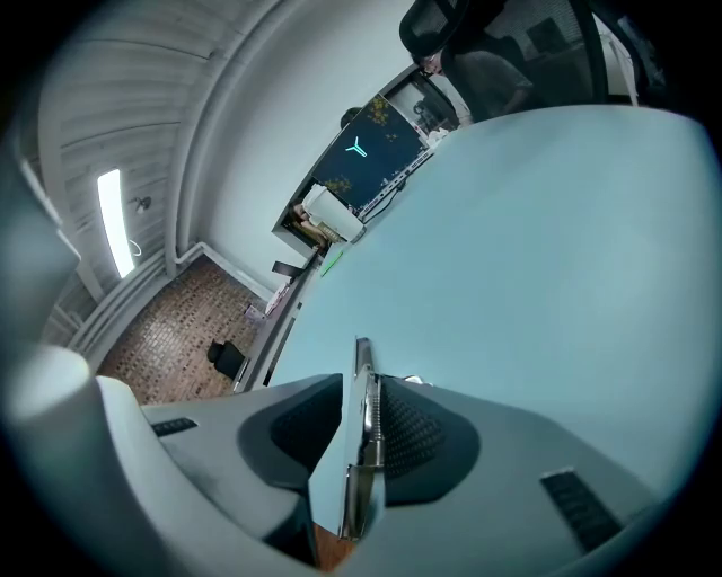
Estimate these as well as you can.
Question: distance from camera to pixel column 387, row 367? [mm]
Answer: approx. 148 mm

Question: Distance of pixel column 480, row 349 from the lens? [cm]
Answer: approx. 9.6 cm

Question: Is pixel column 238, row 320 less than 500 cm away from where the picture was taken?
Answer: yes

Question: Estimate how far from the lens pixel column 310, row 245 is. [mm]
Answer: approx. 2393 mm

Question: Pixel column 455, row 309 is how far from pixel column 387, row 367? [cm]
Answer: approx. 8.0 cm

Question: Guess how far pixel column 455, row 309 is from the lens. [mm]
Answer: approx. 130 mm

